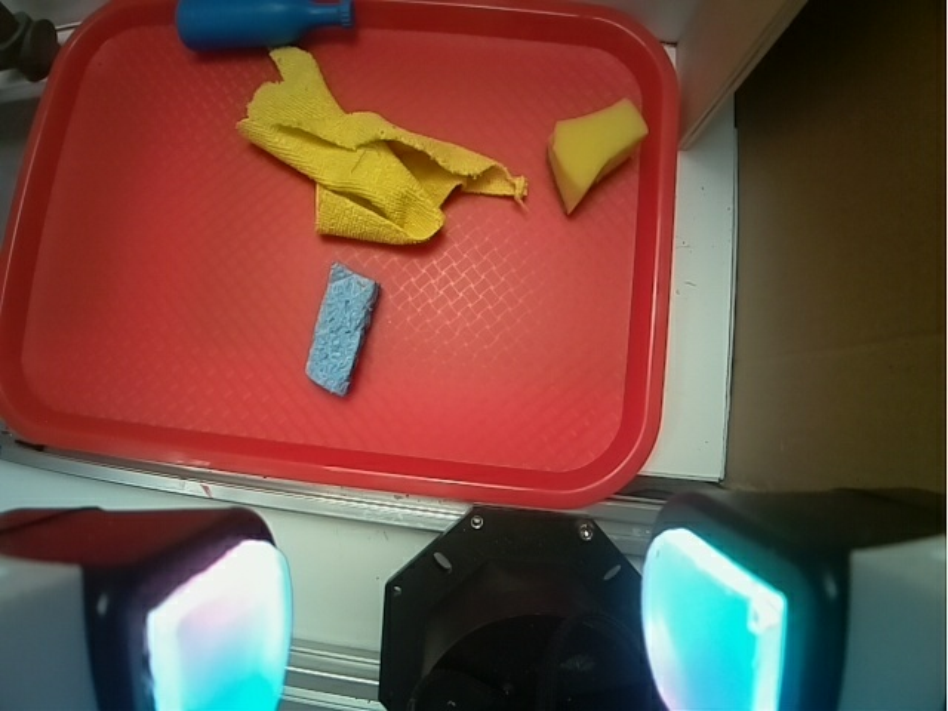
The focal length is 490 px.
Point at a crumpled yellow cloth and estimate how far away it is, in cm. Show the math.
Position in the image: (363, 166)
Endpoints: (333, 234), (396, 125)
Apparent size = √((396 - 333)² + (234 - 125)²) = 126 px
Real size ≈ 7.0 cm
Distance = focal length · real size / apparent size = 490 · 7.0 / 126 = 27.2 cm
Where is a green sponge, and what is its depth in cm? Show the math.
Position in the image: (596, 150)
Endpoints: (554, 177), (632, 101)
Apparent size = √((632 - 554)² + (177 - 101)²) = 109 px
Real size ≈ 6.2 cm
Distance = focal length · real size / apparent size = 490 · 6.2 / 109 = 27.9 cm
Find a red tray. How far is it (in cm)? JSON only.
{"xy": [652, 341], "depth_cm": 27.3}
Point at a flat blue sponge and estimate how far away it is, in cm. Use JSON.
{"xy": [342, 329], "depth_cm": 27.3}
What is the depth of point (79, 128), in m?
0.304
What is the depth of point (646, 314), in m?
0.277
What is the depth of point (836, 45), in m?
0.204
